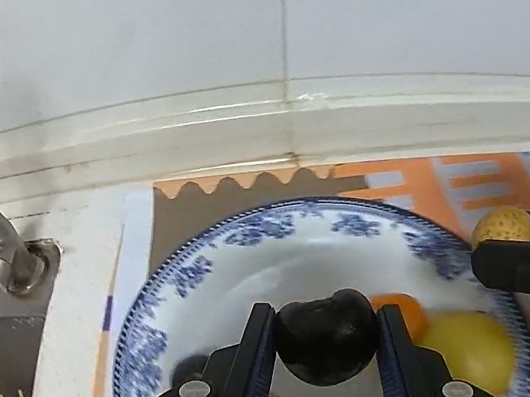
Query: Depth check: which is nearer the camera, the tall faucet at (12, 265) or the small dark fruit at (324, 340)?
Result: small dark fruit
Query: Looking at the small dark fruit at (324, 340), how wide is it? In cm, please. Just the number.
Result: 2.9
